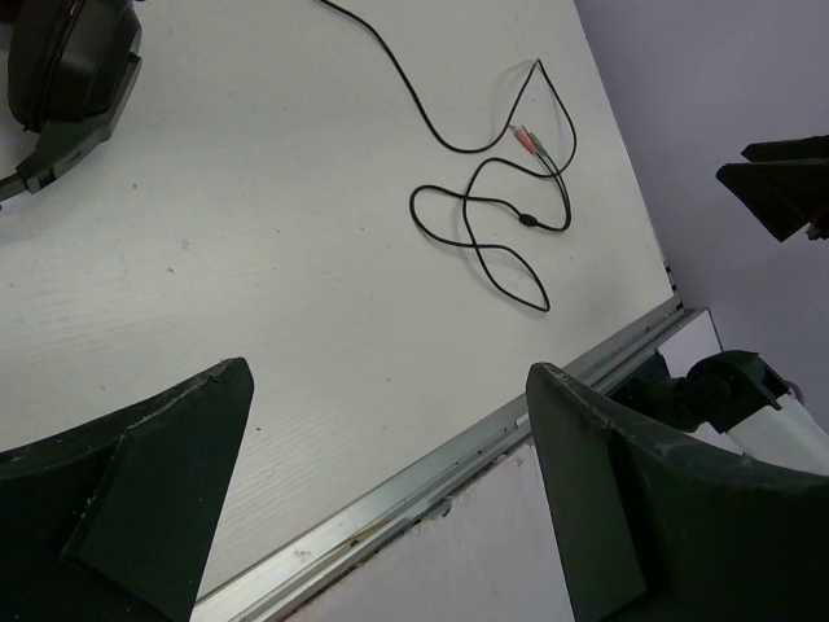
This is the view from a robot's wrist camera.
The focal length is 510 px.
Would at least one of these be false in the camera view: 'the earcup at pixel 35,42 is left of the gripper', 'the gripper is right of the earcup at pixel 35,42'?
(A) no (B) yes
A
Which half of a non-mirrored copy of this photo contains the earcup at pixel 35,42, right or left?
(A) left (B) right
A
